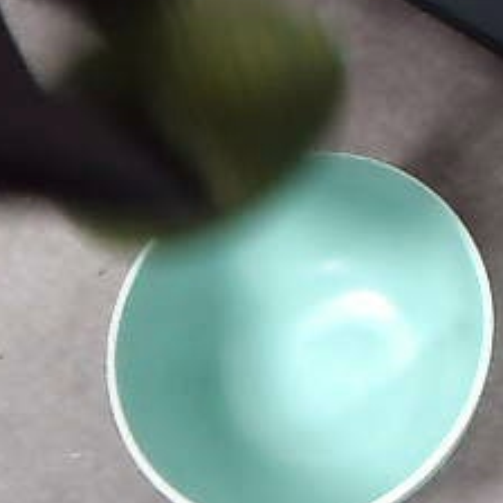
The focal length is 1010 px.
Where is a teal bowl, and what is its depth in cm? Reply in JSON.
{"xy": [299, 346], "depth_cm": 35.1}
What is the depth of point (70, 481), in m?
0.363
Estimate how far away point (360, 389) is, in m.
0.341
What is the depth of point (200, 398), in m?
0.334
